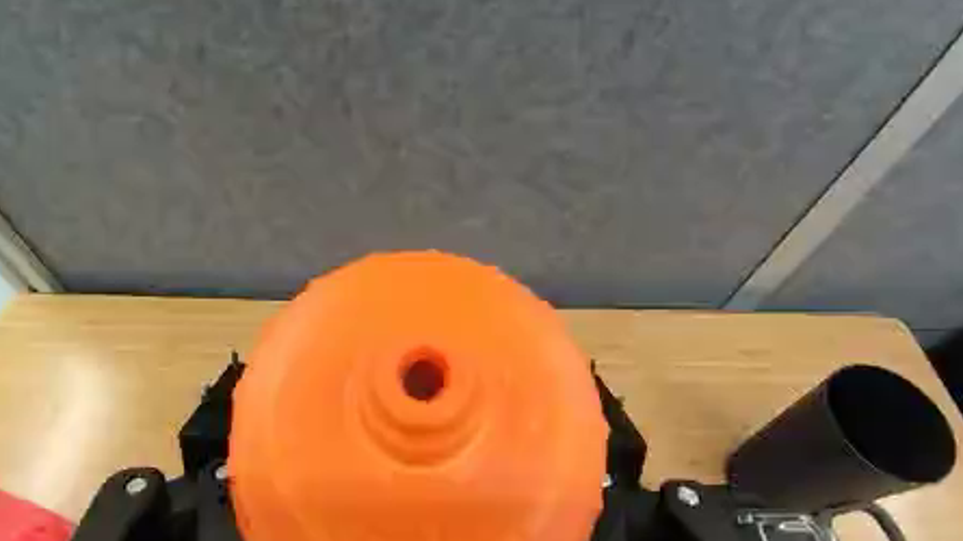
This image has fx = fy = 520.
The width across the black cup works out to 0.092 meters.
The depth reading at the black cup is 0.407 meters.
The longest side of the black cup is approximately 0.169 meters.
